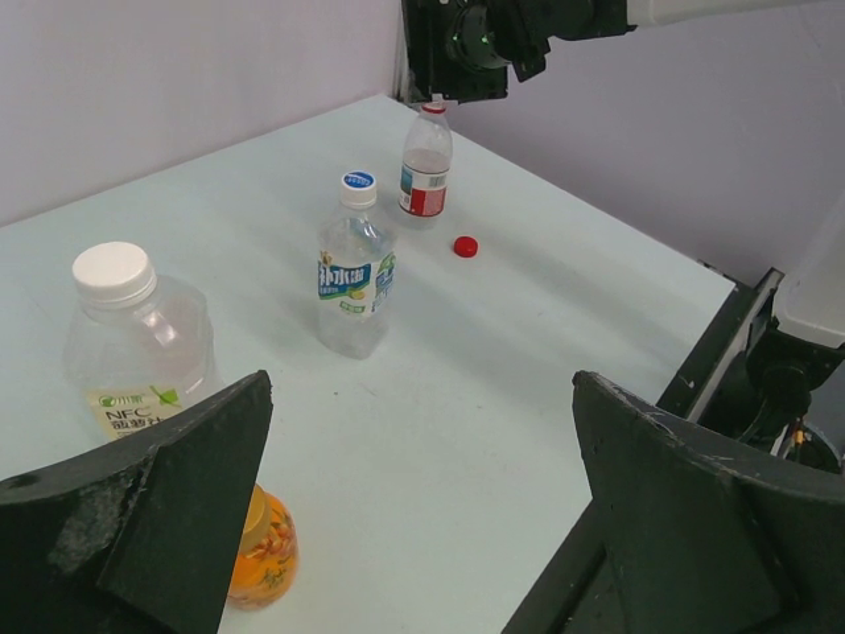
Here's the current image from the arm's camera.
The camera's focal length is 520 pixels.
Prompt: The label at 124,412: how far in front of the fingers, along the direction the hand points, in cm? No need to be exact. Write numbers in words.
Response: Eight centimetres

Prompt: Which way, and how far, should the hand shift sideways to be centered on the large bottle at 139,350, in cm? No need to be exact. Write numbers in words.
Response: Left seventeen centimetres

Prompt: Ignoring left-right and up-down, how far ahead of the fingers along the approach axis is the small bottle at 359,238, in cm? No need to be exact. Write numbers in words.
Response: Twenty-six centimetres

